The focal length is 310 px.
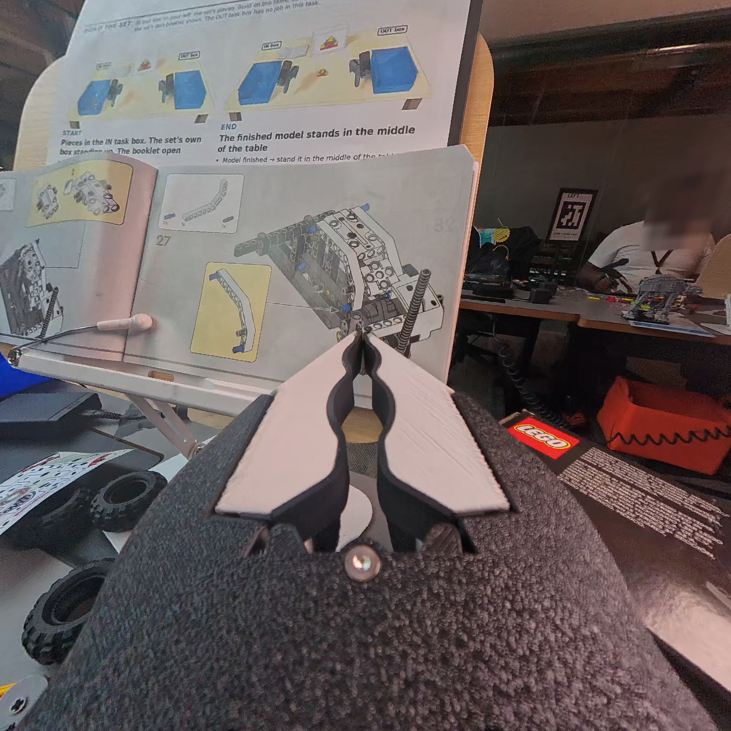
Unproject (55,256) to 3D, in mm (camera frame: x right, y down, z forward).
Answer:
(-198, -69, 196)

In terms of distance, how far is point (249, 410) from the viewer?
0.292 ft

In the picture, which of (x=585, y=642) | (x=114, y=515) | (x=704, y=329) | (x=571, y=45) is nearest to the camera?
(x=585, y=642)

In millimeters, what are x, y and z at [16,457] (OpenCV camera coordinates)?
(-390, 103, 343)

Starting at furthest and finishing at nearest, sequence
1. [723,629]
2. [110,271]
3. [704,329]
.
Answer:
[704,329], [110,271], [723,629]

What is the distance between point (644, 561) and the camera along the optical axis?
0.108m

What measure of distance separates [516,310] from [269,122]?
1.270 metres

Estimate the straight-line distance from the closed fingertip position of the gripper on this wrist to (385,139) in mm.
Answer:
104

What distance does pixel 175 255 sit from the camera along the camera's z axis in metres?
0.187

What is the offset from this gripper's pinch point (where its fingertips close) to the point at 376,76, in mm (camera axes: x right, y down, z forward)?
(6, -140, 11)

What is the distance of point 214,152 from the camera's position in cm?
18.7

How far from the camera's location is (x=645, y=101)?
8.273ft

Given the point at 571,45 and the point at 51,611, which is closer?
the point at 51,611

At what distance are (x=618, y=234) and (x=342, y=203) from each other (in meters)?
2.244

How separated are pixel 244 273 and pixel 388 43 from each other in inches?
5.72

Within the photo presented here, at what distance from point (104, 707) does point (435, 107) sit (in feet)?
0.718

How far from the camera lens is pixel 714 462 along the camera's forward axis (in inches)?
50.46

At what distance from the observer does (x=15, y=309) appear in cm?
21.0

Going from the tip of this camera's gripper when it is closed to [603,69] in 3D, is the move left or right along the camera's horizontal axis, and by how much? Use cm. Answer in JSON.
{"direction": "right", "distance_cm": 197.8}

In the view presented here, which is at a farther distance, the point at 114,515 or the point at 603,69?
the point at 603,69

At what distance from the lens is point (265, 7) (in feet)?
0.610

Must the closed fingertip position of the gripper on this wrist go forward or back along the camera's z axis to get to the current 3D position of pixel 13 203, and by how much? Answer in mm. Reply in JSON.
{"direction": "forward", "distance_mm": 71}

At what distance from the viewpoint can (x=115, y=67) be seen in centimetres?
21.1

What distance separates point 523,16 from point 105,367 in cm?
385.6

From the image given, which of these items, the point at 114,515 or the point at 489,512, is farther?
the point at 114,515

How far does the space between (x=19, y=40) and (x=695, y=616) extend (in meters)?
6.964

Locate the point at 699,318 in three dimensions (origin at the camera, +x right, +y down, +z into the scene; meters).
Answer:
(1.359, -0.193, 1.249)
